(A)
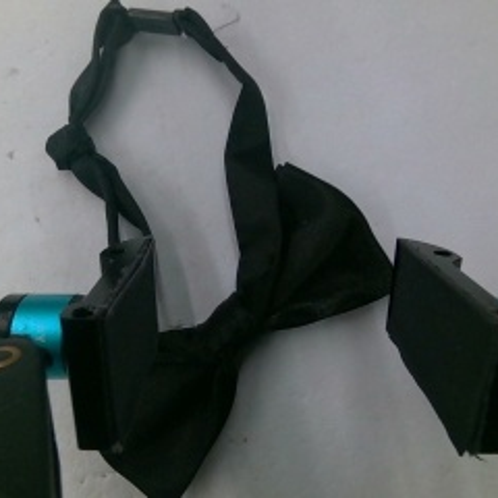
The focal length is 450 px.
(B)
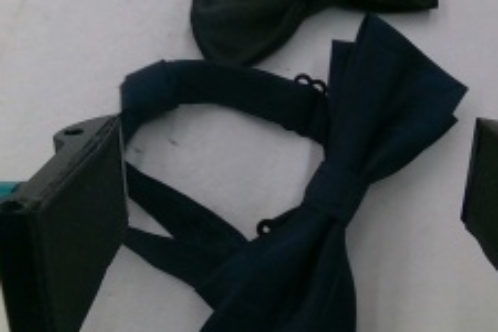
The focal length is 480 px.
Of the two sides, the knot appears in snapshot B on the right.
